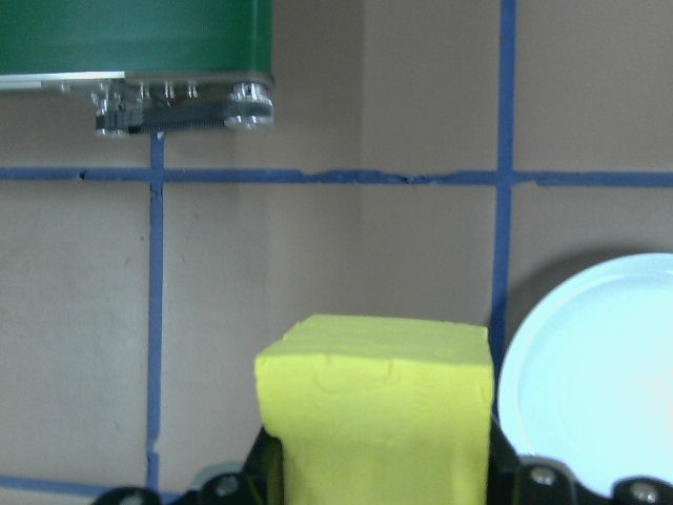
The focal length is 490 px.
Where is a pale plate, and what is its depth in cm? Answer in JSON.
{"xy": [585, 389], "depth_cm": 31.6}
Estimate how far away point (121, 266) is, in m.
0.356
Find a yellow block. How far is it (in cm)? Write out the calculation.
Pixel: (374, 404)
Edge pixels: (261, 410), (489, 410)
Apparent span = 489 - 261 = 228 px
Actual span ≈ 5.9 cm
Depth = focal length × actual span / apparent span = 490 × 5.9 / 228 = 12.7 cm
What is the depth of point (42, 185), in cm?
36.0
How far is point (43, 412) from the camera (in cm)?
36.9
